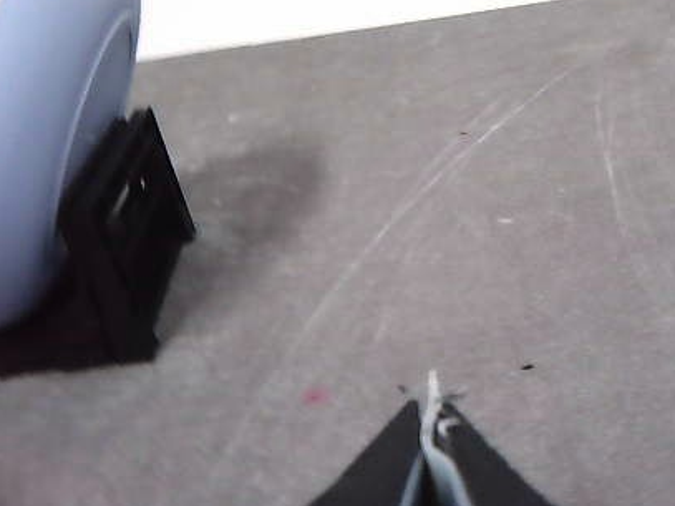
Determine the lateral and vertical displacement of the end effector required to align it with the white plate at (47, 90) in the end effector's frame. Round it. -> 13 centimeters to the left, 4 centimeters up
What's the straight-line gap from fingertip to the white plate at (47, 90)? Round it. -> 21 centimeters
